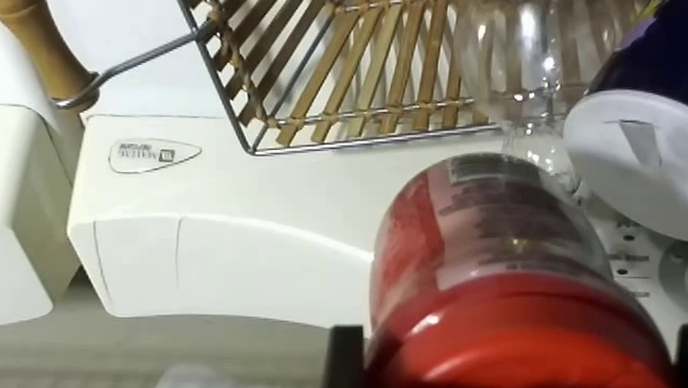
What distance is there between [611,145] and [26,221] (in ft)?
1.314

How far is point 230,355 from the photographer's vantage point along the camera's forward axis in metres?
0.818

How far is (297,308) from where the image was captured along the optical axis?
1.787ft

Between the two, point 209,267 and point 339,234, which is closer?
point 339,234

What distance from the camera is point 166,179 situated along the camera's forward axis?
52.2 cm

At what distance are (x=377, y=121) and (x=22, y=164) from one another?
0.266 m

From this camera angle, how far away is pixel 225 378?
0.798 metres

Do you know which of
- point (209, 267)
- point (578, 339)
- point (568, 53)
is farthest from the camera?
point (209, 267)

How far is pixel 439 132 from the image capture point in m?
0.403

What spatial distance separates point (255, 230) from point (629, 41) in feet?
0.898

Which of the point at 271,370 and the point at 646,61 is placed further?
the point at 271,370

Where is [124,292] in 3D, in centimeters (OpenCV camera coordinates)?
(-15.7, 7.2, 56.4)

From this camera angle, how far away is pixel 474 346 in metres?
0.134

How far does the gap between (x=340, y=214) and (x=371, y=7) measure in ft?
0.421

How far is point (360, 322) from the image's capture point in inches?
20.90

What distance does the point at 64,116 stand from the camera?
561 mm

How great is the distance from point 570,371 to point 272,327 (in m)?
0.719

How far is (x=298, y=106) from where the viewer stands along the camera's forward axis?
0.431 m

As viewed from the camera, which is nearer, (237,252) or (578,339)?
(578,339)

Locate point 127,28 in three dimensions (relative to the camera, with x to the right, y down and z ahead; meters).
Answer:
(-0.134, -0.102, 0.505)

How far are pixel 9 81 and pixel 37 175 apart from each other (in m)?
0.065

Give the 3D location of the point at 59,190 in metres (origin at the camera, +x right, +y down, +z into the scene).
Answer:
(-0.204, -0.001, 0.575)

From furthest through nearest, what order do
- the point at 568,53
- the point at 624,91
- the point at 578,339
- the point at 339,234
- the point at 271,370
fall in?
the point at 271,370 → the point at 339,234 → the point at 568,53 → the point at 624,91 → the point at 578,339
